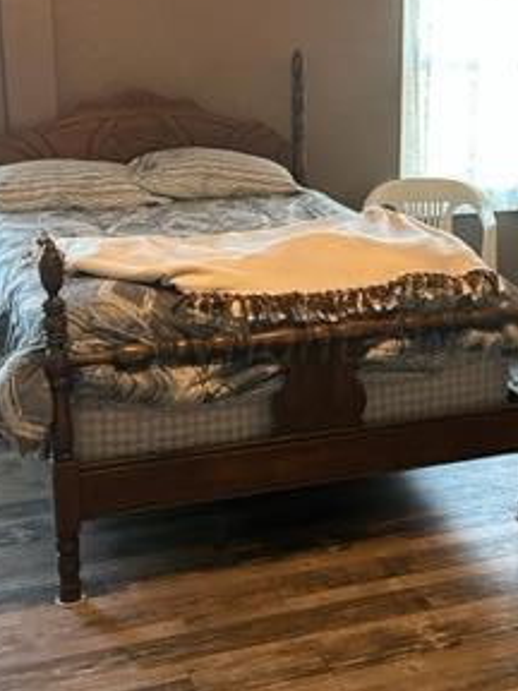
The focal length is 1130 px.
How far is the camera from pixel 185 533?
3.22 metres

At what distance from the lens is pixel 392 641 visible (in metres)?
2.64

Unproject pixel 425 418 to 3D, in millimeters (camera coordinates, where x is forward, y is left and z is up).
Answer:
(3093, -460, -202)

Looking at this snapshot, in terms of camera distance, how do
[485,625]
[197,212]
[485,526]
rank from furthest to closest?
[197,212], [485,526], [485,625]

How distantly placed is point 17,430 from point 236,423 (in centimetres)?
55

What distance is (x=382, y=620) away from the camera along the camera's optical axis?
273 cm

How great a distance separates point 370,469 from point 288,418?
286 mm

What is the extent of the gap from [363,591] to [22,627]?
84 cm

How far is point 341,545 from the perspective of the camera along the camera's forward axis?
3.12m

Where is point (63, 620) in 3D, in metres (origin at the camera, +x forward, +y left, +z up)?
(2.79, 0.47, -0.67)

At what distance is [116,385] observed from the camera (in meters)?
2.77

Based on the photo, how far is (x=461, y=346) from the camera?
3.06 meters

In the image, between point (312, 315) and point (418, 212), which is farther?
point (418, 212)

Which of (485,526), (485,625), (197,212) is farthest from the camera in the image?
(197,212)

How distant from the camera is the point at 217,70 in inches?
183

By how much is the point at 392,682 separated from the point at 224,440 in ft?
2.57

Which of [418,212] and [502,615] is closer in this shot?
[502,615]

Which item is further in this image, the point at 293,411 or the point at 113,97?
the point at 113,97

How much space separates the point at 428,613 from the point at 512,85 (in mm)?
3025

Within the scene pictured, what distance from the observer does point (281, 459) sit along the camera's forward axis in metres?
2.97

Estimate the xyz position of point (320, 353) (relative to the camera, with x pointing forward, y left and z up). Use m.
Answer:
(2.92, -0.16, -0.02)

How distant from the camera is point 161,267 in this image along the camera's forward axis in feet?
9.47

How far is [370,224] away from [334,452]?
0.74 metres
